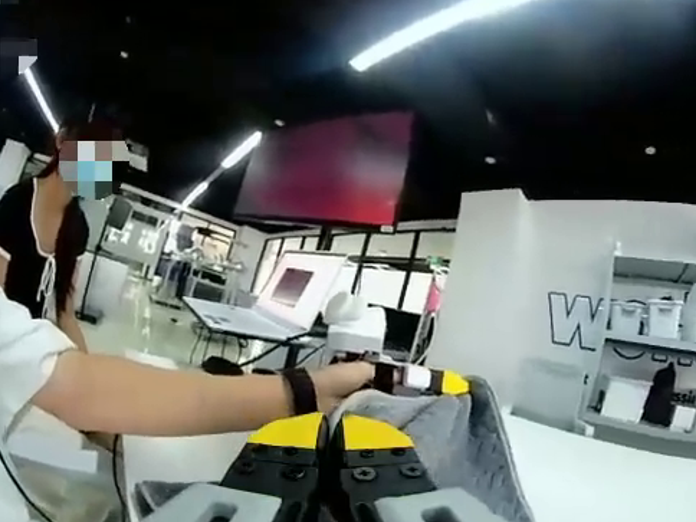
Q: Need to know the nearer one: the spot at (519, 285) or the spot at (548, 414). Answer in a sentence.
A: In this photo, of the spot at (519, 285) and the spot at (548, 414), the one closer to the camera is the spot at (548, 414).
Q: Camera distance of the spot at (541, 98)? In m, please. Answer in a sentence.
A: Seen from the camera, the spot at (541, 98) lies at a depth of 1.76 m.
Q: From where this photo was taken, how far away is the spot at (485, 150)? In m, please. Answer in a sentence.
A: The depth of the spot at (485, 150) is 2.59 m.
Q: Need the closer of the spot at (502, 368) and the spot at (493, 65) to the camera. Answer in a sentence.
A: Depth-wise, of the spot at (502, 368) and the spot at (493, 65), the nearer is the spot at (493, 65).
